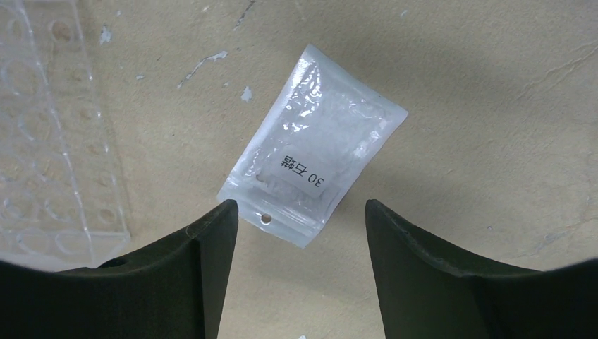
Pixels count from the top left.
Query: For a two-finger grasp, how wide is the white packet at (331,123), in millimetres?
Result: About 57 millimetres across.
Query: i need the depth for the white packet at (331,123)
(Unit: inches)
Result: About 6.1 inches from the camera.
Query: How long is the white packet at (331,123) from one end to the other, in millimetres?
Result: 95 millimetres end to end.
